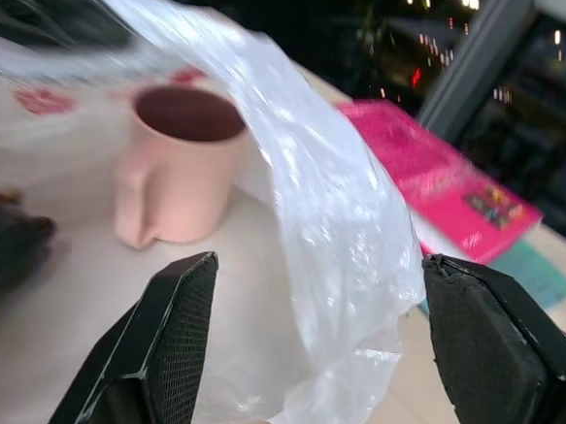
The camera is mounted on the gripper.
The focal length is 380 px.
<question>Which one is deeper in the image, the point at (193, 345) or the pink cup seen at (178, 162)?</question>
<answer>The pink cup seen at (178, 162).</answer>
<question>Please report the distance between the lens and the point at (123, 246).</question>
<answer>26.9 centimeters.</answer>
<question>is the point at (464, 67) nearer to camera compared to the point at (144, 416)
Return a boolean.</question>
<answer>False</answer>
<question>Does the point at (475, 395) fall at a range of less than 3 centimeters from the camera? Return a boolean.</question>
<answer>False</answer>
<question>What is the depth value of the point at (453, 383)?</question>
<answer>8.2 centimeters.</answer>
<question>Depth to the point at (502, 235), please.</question>
<answer>34.1 centimeters.</answer>
<question>Checking: how far is the pink cup seen at (178, 162) from the point at (123, 246)?</question>
<answer>8.5 centimeters.</answer>
<question>Find the distance between the point at (193, 345) and the point at (464, 67).</question>
<answer>83.3 centimeters.</answer>
